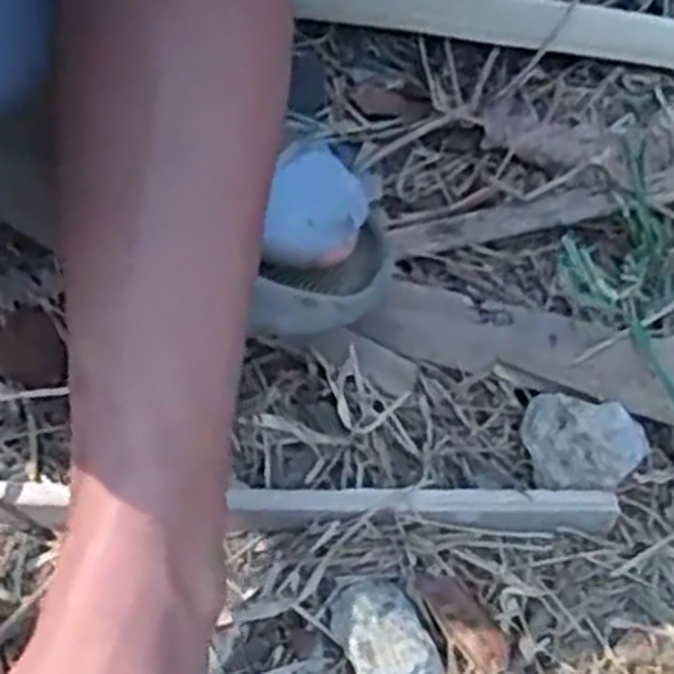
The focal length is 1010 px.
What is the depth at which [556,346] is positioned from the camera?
434 mm

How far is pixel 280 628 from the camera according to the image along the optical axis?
381 millimetres

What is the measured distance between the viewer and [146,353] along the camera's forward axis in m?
0.302

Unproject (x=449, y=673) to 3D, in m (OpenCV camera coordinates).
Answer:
(0.043, 0.129, 0.373)

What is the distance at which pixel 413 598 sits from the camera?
385 millimetres

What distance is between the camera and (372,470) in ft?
1.384

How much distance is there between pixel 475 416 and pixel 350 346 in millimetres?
62

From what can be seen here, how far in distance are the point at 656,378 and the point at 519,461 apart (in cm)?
6.5

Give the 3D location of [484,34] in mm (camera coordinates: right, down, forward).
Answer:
(75, -150, 542)

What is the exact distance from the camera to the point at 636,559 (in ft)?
1.334

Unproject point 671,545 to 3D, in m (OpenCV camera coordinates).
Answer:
(0.137, 0.086, 0.405)

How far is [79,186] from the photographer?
1.047 ft

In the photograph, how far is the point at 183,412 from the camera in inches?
11.91

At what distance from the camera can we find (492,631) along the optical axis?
37.0 cm
